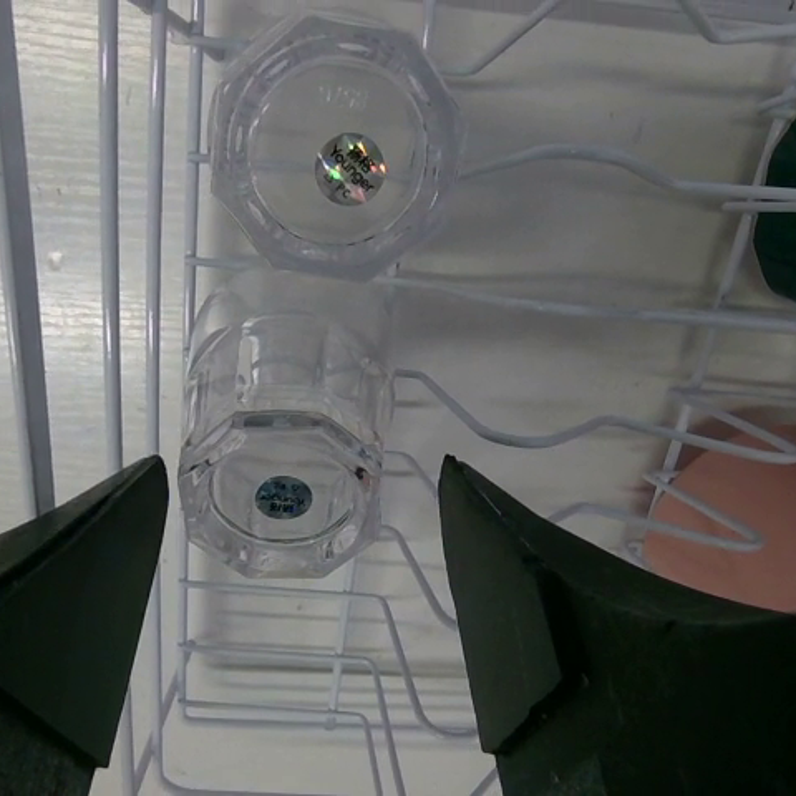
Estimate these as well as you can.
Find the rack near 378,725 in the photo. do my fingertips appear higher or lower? Higher.
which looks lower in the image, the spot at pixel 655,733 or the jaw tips The spot at pixel 655,733.
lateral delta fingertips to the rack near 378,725 Right 3.2 centimetres.
